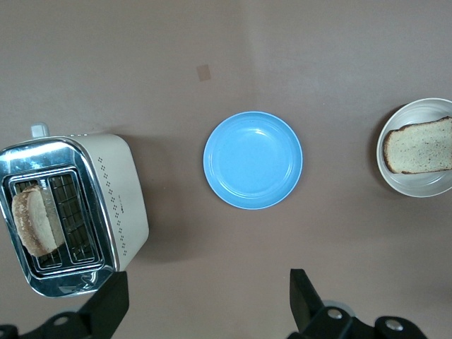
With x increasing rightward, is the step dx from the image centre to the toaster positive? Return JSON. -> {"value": "no"}
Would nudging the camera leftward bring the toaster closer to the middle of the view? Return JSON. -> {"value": "yes"}
